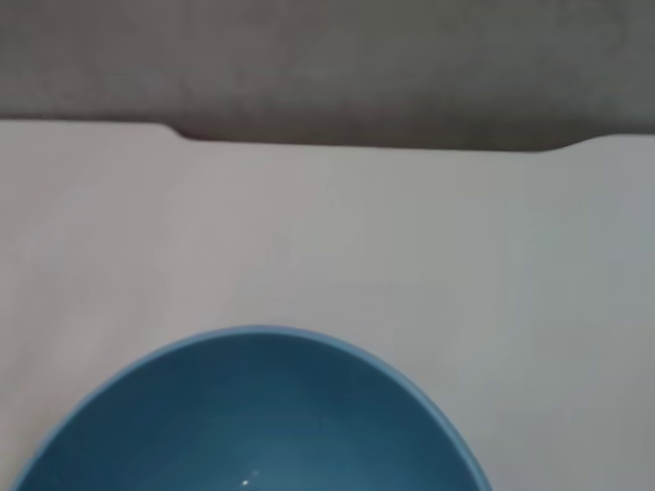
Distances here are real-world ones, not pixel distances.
Quick check: how far is the spot at pixel (13, 386) from the spot at pixel (436, 182)?

31.8 cm or so.

Estimate the distance from the camera to the spot at pixel (535, 374).

Approximately 33.7 cm.

Find the depth of the spot at pixel (548, 110).

Estimated at 47.1 cm.

What's the camera's distance to the spot at pixel (13, 386)?

The spot at pixel (13, 386) sits about 39.7 cm away.

What distance is the spot at pixel (622, 18) from the camera at?

The spot at pixel (622, 18) sits about 40.6 cm away.

What is the depth value of the spot at pixel (381, 284)?

About 39.9 cm.

Given the spot at pixel (90, 188) and the spot at pixel (436, 182), return the one closer to the camera.

the spot at pixel (436, 182)

